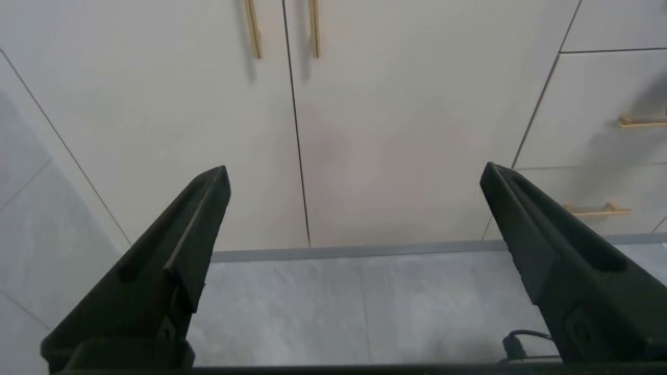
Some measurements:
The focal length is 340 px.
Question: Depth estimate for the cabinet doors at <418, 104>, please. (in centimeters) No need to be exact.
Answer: 53cm

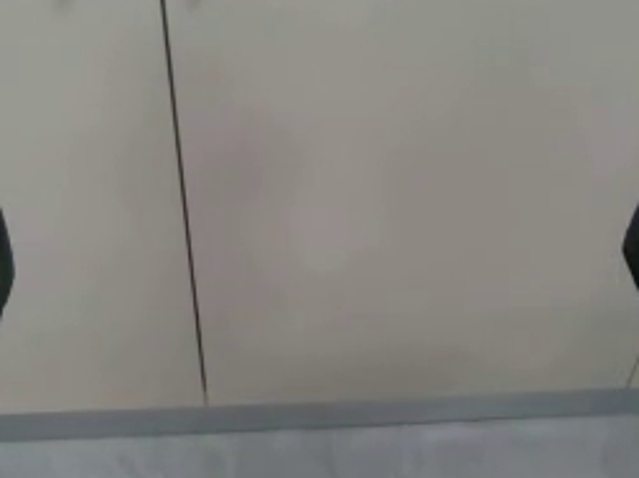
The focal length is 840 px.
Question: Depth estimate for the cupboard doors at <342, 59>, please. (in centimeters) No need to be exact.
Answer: 54cm

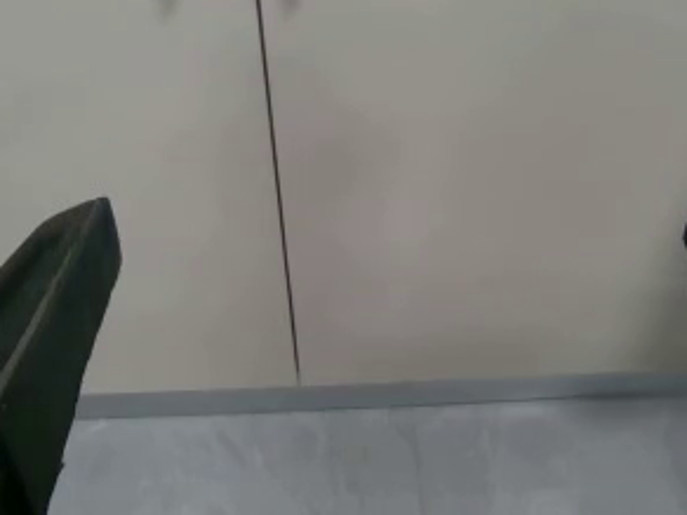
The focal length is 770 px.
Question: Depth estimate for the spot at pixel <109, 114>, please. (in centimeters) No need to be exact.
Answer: 54cm

